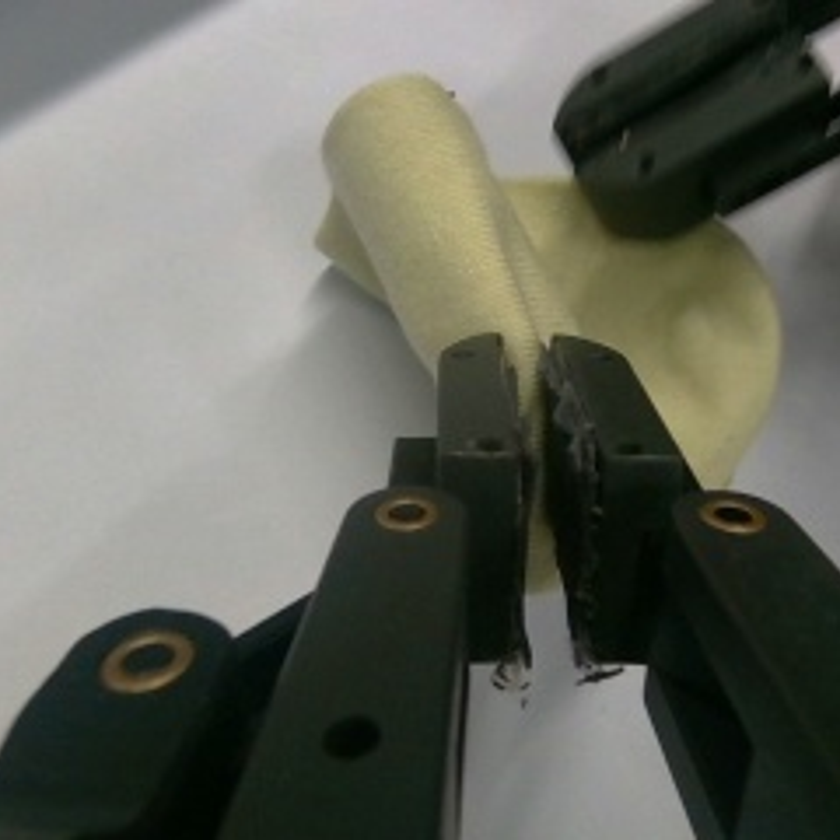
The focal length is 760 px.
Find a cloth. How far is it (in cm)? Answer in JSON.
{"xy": [488, 253], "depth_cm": 10.6}
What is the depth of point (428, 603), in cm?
6.2
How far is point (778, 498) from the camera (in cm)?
16.3
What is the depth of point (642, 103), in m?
0.12
